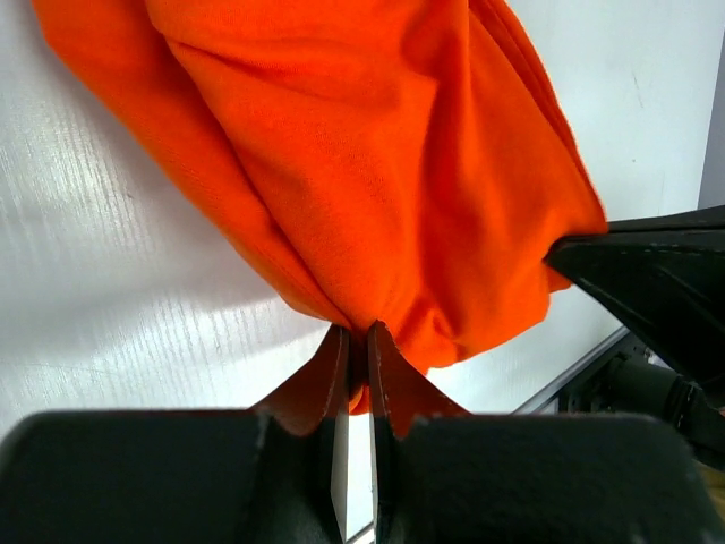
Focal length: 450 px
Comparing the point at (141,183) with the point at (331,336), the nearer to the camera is the point at (331,336).
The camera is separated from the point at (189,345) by one hundred ninety-one millimetres.
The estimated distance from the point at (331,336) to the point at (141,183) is ninety-four millimetres.
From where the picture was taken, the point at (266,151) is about one hundred thirty-six millimetres away.
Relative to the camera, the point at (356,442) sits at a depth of two hundred sixty-two millimetres.
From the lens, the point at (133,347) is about one hundred seventy-eight millimetres away.
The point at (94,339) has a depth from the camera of one hundred seventy millimetres.
